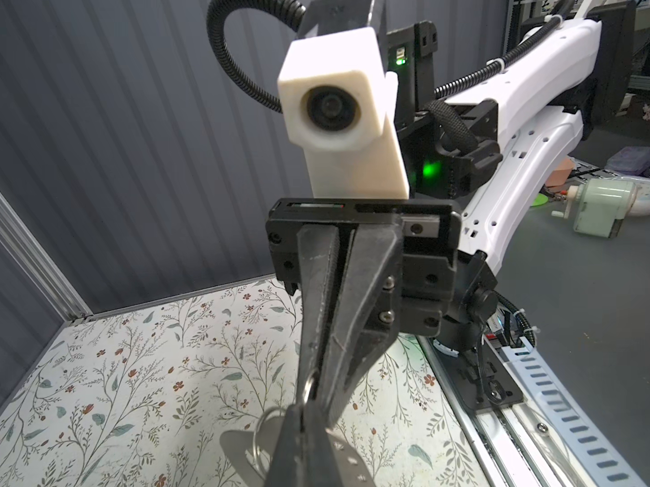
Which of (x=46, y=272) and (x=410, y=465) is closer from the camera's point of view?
(x=410, y=465)

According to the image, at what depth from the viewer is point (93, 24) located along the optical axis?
0.45 metres

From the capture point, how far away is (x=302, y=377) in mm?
111

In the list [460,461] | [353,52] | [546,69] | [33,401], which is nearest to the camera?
[353,52]

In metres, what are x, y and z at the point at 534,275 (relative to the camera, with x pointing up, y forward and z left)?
(-0.051, 0.538, -0.350)

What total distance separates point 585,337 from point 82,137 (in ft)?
2.80

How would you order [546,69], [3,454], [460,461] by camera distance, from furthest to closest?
[3,454] > [460,461] > [546,69]

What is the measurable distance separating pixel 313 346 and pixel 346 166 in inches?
3.30

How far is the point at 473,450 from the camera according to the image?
0.35 m

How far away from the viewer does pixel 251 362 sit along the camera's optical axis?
48.0 centimetres

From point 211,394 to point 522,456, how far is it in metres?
0.40

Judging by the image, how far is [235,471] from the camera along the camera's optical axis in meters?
0.34

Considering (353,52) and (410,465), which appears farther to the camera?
(410,465)

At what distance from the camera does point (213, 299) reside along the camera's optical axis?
2.040 ft

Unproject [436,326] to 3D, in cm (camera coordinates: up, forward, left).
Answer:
(-4.2, 16.8, -5.9)

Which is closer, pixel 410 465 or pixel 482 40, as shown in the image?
pixel 410 465

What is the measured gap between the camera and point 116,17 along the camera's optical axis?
0.45 meters

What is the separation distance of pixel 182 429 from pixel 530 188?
0.53 m

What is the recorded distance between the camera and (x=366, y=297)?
12.6 centimetres

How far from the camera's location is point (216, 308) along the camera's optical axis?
60.0 centimetres

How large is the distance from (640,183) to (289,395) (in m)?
0.70

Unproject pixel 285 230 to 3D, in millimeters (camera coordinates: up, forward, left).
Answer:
(6, 164, 22)

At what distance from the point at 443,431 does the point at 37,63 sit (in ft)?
2.57
